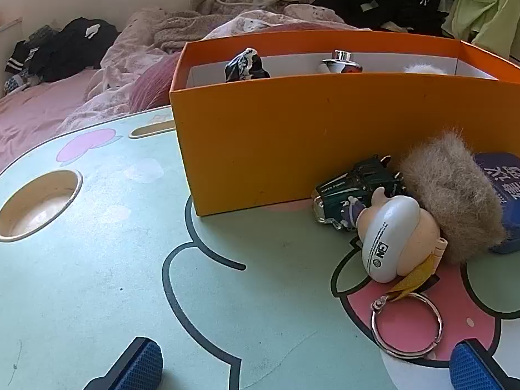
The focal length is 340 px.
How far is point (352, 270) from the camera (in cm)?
14.7
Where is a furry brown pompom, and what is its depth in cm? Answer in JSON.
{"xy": [454, 200], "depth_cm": 12.6}
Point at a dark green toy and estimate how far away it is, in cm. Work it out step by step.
Pixel: (359, 186)
Endpoints: (316, 217), (393, 173)
Span in pixels = sqrt((393 - 316)^2 + (217 - 173)^2) = 89 px
Real span: about 4.2 cm
Depth = focal length * real span / span in pixels = 340 * 4.2 / 89 = 16.0 cm
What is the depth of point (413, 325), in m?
0.127
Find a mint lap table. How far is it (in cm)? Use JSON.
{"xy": [84, 295], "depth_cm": 13.4}
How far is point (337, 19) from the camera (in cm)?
98.0
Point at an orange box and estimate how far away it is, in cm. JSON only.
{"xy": [362, 134], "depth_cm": 16.0}
